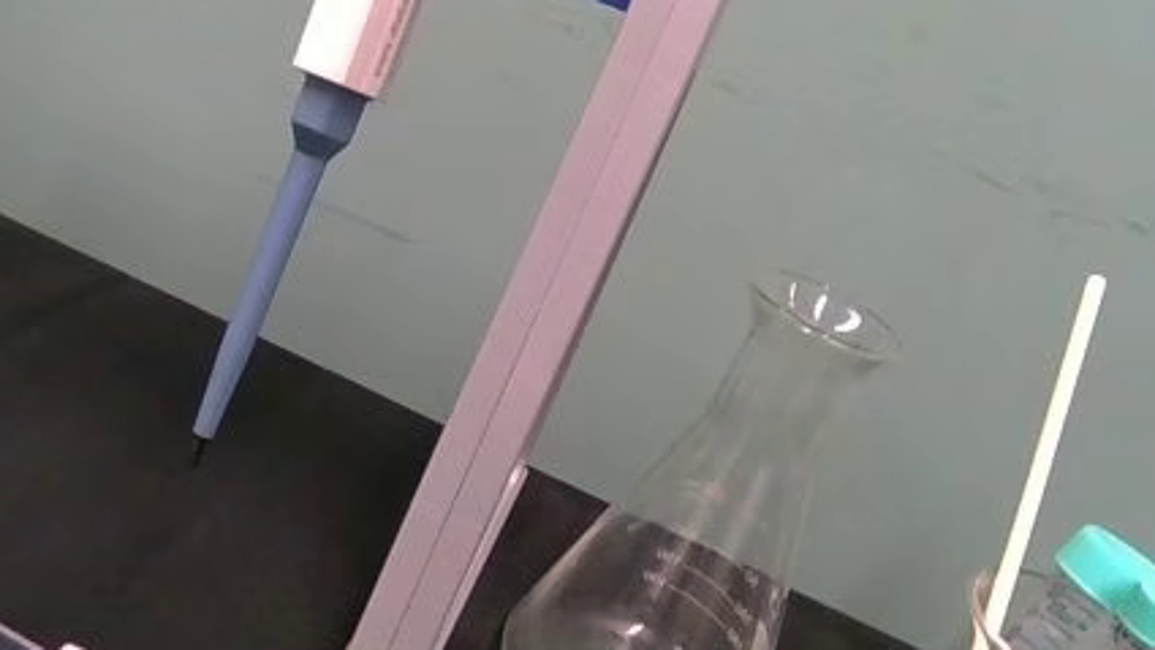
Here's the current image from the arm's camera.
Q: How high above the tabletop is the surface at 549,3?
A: 15.3 centimeters.
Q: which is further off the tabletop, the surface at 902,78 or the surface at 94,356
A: The surface at 902,78.
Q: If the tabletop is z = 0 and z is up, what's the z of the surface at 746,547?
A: 8.7 centimeters.
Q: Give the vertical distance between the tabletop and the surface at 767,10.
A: 19.4 centimeters.
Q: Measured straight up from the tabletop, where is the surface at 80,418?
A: 0.0 centimeters.
